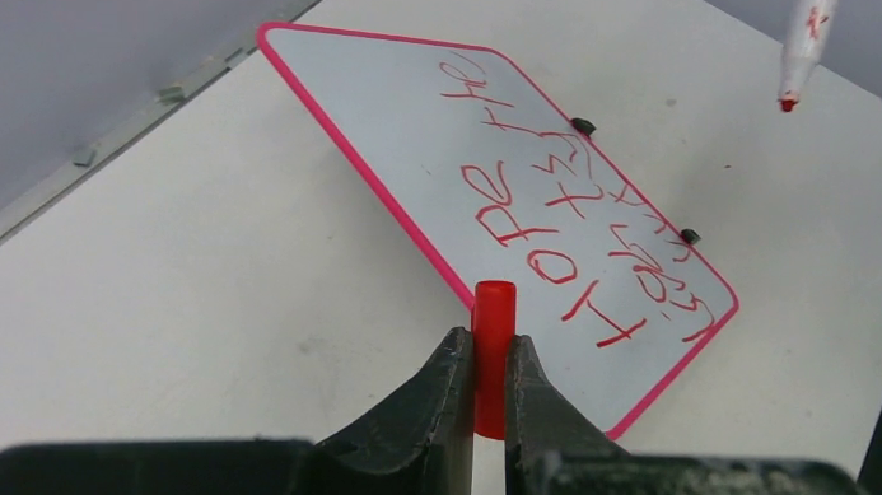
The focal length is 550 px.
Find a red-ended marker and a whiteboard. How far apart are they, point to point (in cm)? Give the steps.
Red-ended marker: pixel (497, 294), depth: about 14.3 cm
Whiteboard: pixel (519, 211), depth: about 38.3 cm
Gap across the image: about 5.3 cm
Depth gap = 38.3 - 14.3 = 24.0 cm
Distance = sqrt(gap across the image^2 + depth gap^2) = sqrt(5.3^2 + 24.0^2) = 24.6 cm
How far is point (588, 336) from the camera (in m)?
0.332
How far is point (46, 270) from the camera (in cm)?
45.0
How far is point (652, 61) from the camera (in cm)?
63.2
